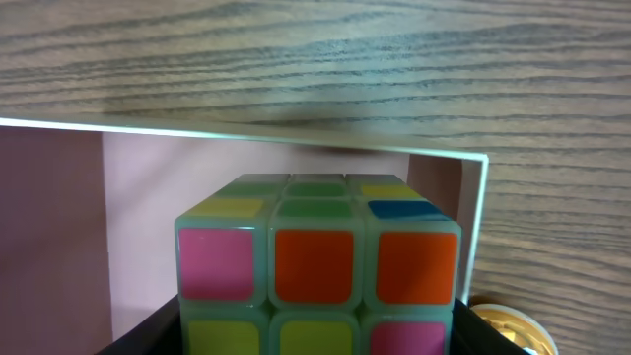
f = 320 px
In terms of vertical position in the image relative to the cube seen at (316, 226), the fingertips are further down.
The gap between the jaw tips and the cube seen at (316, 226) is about 1.7 inches.
